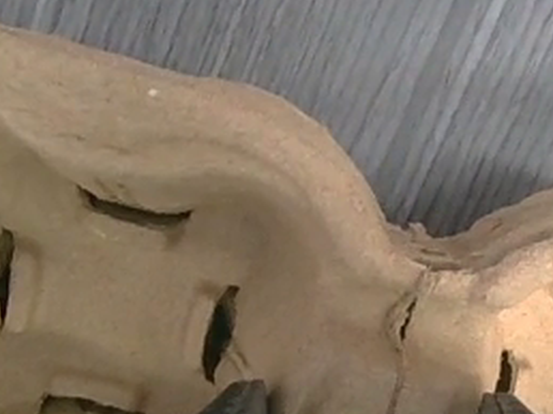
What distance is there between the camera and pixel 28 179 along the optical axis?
16.4 centimetres

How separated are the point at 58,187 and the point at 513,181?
100mm

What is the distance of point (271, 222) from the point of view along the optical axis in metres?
0.149

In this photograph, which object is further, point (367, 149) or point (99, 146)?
point (367, 149)

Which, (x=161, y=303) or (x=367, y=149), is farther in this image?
(x=367, y=149)

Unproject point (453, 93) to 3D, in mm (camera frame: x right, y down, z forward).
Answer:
(40, -26, 192)

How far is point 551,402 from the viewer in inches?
6.88

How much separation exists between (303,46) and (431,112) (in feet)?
0.106

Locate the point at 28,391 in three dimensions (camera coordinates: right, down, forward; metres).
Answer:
(-0.050, 0.038, 0.176)

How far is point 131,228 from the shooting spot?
17.1 centimetres

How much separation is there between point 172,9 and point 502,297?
99 millimetres

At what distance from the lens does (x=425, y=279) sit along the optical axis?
0.138 meters

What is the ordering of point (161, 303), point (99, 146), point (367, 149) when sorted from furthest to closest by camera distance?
point (367, 149) → point (161, 303) → point (99, 146)

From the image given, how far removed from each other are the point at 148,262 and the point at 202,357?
0.022 m

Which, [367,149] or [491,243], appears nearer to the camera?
[491,243]

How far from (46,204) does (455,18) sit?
96 mm

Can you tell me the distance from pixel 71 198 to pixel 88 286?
0.062 feet

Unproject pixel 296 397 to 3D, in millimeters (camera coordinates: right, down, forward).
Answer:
(4, 33, 145)

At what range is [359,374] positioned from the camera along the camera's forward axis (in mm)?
142

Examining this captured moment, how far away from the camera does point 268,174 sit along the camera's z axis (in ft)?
0.449

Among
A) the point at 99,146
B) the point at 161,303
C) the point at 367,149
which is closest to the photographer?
the point at 99,146

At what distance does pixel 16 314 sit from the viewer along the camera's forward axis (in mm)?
176

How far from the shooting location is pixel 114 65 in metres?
0.137
